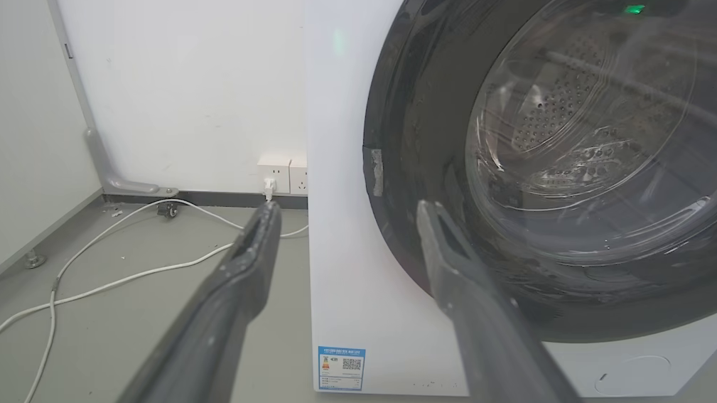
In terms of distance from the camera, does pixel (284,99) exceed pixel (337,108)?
Yes
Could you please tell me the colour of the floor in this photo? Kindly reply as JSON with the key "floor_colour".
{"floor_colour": "grey"}
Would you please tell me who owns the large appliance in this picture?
Can't tell from the photo.
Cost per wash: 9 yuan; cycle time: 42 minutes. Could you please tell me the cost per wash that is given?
The cost per wash is 9 yuan.
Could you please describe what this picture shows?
Two dark gripper fingers reach towards a white front-loading washing machine with a dark-rimmed round door, beside a white wall with a plugged-in socket and white cables on a grey floor.
